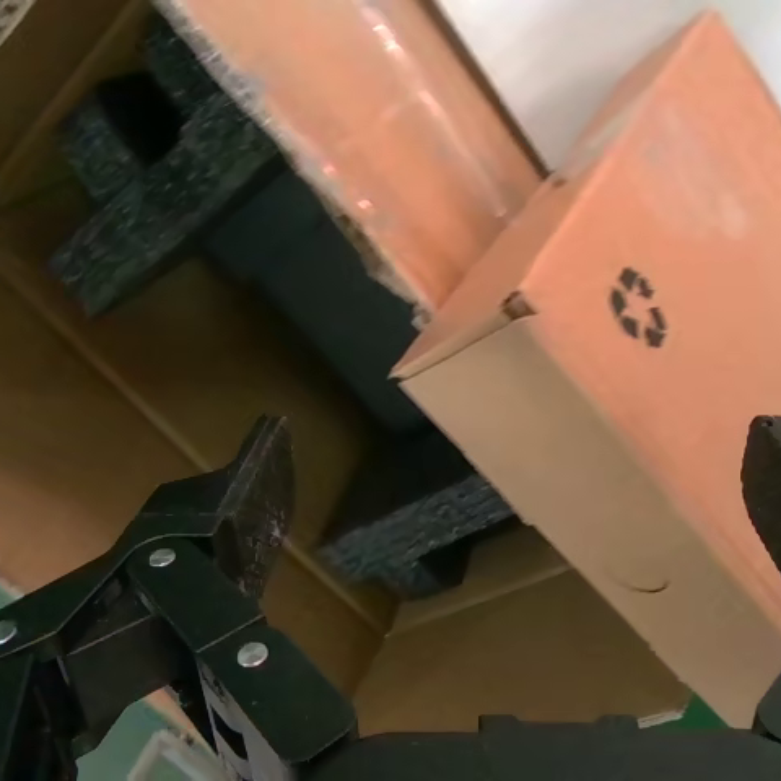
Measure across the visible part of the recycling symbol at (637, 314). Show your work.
True span ≈ 2.2 cm
Edges: (621, 272), (650, 346)
Span in pixels = √((650 − 621)² + (346 − 272)²) = 79 px
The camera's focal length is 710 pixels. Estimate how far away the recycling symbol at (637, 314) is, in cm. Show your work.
Distance = focal length × true span / span in pixels = 710 × 2.2 / 79 = 19.8 cm
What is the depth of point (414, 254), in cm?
22.2
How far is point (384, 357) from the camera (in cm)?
53.3
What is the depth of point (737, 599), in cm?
19.5
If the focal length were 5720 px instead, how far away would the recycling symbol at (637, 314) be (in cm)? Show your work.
Distance = focal length × true span / span in pixels = 5720 × 2.2 / 79 = 159.3 cm
